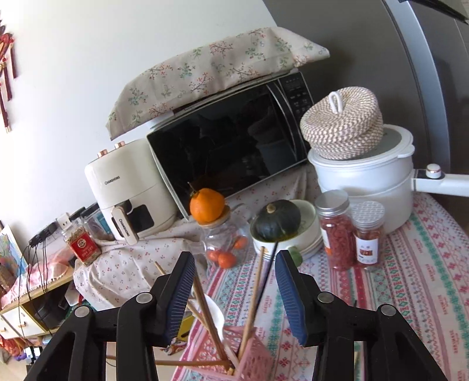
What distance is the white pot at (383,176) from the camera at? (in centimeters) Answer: 30.5 cm
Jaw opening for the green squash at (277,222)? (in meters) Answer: 0.101 m
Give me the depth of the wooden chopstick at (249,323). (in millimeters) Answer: 214 mm
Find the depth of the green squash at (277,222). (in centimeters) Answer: 42.7 cm
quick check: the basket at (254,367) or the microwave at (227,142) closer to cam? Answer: the basket
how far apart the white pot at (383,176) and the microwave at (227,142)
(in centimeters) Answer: 37.4 cm
